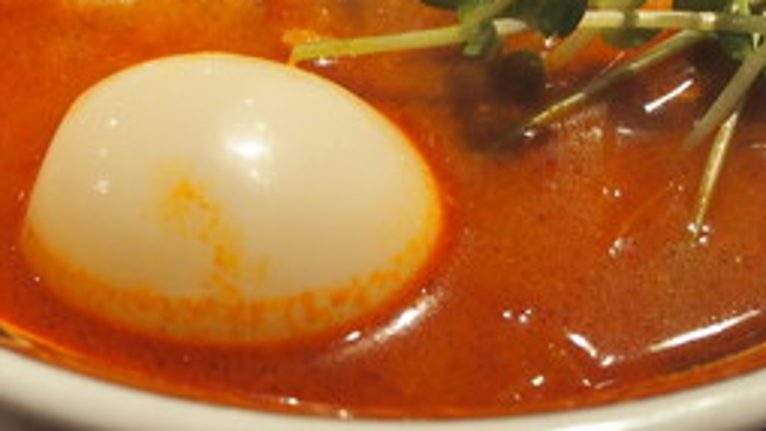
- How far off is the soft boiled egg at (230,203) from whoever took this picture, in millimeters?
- Looks like 291 mm.
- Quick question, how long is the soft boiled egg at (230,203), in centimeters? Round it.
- 5 cm or so.
